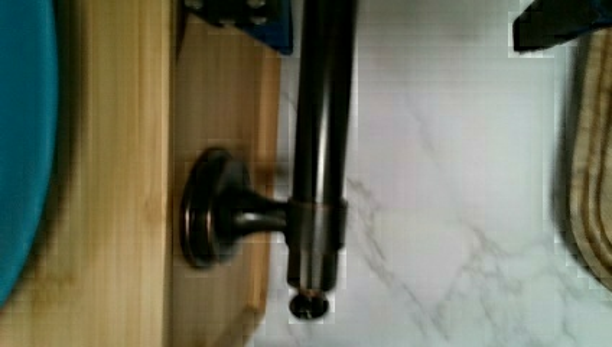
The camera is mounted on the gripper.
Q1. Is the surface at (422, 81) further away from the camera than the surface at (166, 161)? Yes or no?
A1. yes

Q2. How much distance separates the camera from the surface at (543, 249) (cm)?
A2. around 24.5 centimetres

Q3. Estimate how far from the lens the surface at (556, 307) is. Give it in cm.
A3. around 24.7 centimetres

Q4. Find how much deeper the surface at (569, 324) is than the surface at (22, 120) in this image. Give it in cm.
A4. around 11.1 centimetres

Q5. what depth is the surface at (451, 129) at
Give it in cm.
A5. around 24.9 centimetres

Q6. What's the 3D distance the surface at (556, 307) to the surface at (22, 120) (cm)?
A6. around 26.5 centimetres

